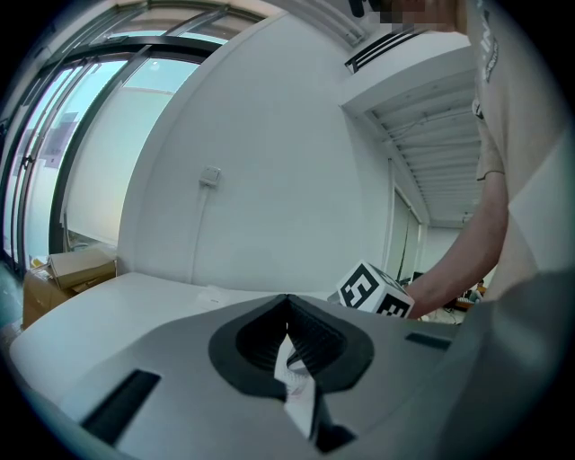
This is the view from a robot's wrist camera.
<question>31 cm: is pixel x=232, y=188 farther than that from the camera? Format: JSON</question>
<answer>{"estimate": true}</answer>
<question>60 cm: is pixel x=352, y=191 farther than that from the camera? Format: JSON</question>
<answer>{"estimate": true}</answer>
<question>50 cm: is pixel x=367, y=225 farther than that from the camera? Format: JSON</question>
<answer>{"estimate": true}</answer>
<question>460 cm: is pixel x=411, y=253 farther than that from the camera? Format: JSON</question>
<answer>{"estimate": false}</answer>
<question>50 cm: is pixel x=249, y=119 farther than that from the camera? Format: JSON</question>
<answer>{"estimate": true}</answer>
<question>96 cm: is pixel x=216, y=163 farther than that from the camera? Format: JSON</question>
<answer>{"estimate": false}</answer>
